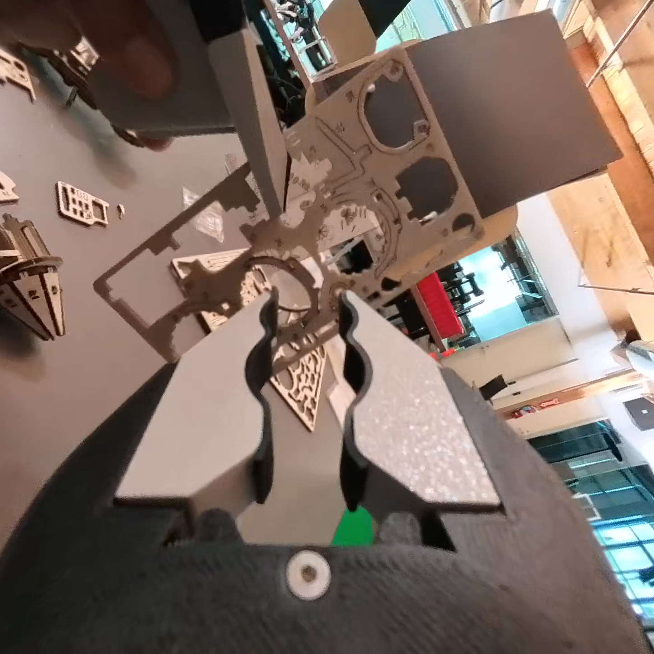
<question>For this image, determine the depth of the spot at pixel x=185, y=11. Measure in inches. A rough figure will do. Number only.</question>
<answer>4</answer>
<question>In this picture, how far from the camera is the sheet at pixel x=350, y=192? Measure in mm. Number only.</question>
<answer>160</answer>
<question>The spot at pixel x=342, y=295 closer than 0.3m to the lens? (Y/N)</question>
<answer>Y.</answer>
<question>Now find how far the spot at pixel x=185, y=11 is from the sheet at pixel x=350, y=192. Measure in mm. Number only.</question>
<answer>83</answer>
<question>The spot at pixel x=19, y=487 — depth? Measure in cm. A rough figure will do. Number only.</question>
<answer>16</answer>
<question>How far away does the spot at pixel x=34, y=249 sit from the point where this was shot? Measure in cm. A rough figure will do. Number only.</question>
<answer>19</answer>
